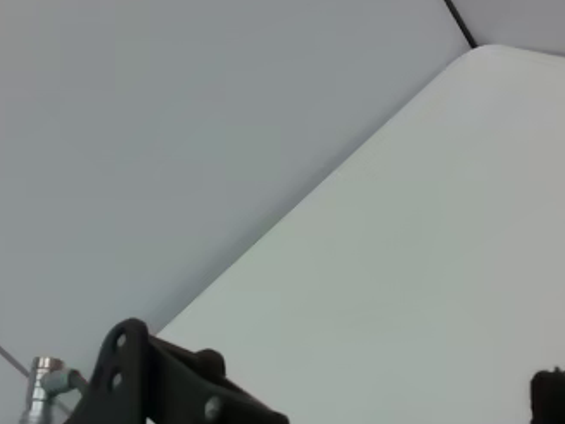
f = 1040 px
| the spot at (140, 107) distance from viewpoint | 72.7 cm. |
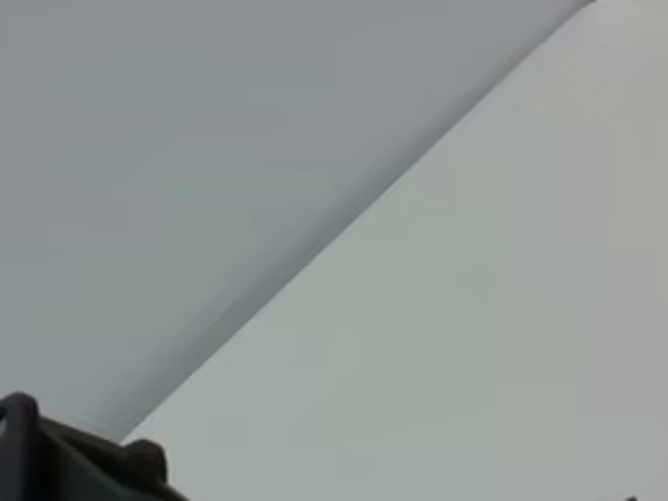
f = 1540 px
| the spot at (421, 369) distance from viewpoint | 63.5 cm. |
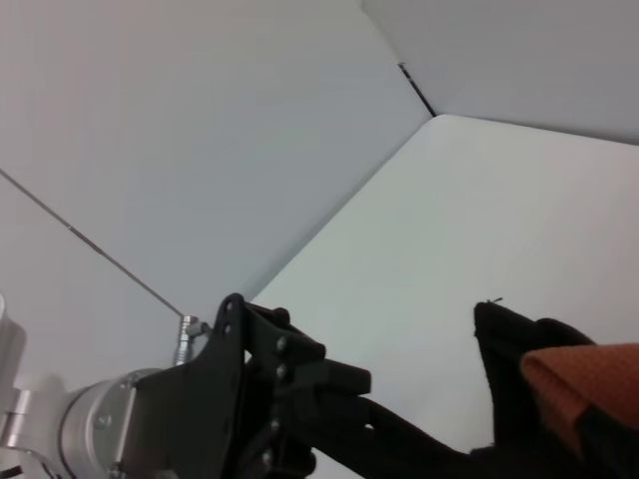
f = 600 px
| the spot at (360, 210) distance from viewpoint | 73.0 cm. |
